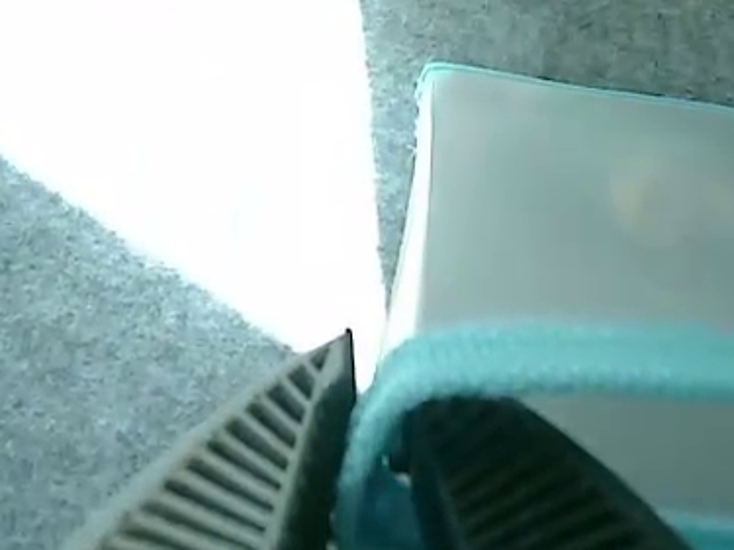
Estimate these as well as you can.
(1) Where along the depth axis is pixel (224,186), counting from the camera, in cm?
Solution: Depth: 27.9 centimeters.
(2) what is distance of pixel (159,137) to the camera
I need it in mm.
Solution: About 289 millimeters.
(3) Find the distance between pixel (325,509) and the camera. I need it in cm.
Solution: 10.9 centimeters from the camera.
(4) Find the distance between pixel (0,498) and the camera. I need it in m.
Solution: About 0.251 meters from the camera.
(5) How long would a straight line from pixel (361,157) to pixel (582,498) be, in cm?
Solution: I'd say 19.7 centimeters.
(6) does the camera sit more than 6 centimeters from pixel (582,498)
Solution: yes
